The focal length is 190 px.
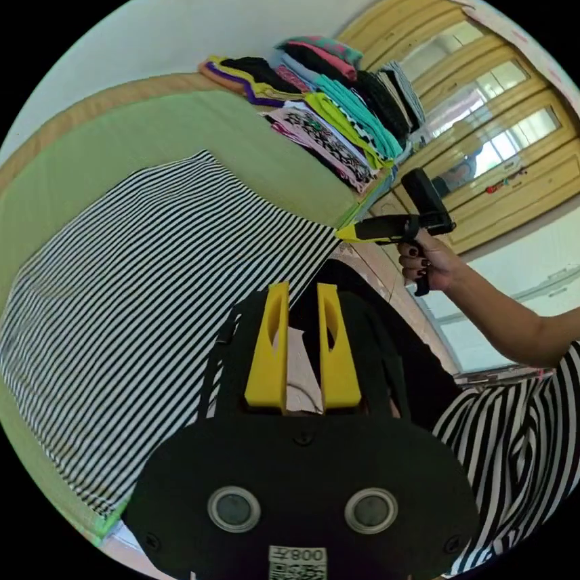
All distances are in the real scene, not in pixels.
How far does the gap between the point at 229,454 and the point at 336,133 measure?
83.5 centimetres

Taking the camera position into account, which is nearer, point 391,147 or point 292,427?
point 292,427

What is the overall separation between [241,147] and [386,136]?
0.538 m

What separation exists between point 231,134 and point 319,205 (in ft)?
1.202

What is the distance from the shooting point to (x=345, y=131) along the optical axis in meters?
0.537

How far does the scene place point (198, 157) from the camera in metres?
0.376

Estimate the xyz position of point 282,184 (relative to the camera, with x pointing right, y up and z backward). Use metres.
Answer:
(-0.023, 0.297, -0.493)

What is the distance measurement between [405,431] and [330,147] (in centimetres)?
82.6

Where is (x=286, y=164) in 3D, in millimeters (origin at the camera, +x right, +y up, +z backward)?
(-15, 403, -537)

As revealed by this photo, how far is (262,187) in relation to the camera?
1.480 ft

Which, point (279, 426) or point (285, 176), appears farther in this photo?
point (285, 176)

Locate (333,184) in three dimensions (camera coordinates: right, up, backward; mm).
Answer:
(154, 388, -629)

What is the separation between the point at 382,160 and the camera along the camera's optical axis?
575mm

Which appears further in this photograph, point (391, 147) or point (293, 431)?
point (391, 147)

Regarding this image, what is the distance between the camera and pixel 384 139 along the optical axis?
529 mm

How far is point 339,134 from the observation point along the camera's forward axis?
556 millimetres

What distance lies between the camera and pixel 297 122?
0.565 meters

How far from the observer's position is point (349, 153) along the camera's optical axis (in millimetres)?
595

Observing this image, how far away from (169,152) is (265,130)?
383 millimetres

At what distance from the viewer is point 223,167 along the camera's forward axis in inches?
16.05

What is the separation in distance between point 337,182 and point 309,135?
222 mm
